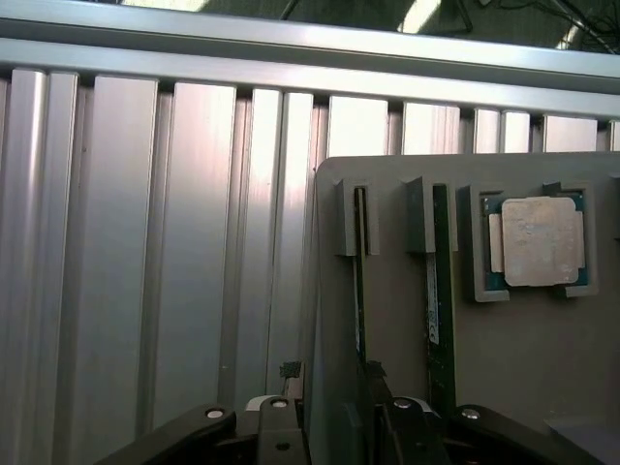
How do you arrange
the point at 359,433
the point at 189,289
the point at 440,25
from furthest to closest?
the point at 440,25
the point at 189,289
the point at 359,433

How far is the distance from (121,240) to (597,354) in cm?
25.5

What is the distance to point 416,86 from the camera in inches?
8.11

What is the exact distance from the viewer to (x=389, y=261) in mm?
193

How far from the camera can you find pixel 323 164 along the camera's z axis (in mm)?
196

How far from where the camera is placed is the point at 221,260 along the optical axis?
0.638 feet

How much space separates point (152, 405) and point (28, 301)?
80 mm

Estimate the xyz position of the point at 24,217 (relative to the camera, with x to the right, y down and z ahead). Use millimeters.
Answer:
(-142, -10, 188)

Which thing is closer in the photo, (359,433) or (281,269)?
(359,433)

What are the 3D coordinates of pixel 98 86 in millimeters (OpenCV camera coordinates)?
(-107, -77, 192)

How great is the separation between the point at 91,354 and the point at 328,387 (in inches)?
4.70

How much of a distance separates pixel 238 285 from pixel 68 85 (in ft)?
0.438

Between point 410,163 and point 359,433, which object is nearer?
point 359,433

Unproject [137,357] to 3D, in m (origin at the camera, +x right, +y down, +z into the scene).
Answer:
(-0.086, 0.060, 0.189)

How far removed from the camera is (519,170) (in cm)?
20.0

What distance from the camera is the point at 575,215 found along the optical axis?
188 mm

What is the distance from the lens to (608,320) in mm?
201

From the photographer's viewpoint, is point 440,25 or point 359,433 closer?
point 359,433

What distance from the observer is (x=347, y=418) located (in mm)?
183

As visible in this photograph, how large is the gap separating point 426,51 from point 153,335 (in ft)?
0.683

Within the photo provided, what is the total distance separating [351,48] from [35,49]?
0.531ft

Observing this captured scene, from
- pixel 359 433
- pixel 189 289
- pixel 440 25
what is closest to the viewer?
pixel 359 433

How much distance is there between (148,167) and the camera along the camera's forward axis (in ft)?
0.633
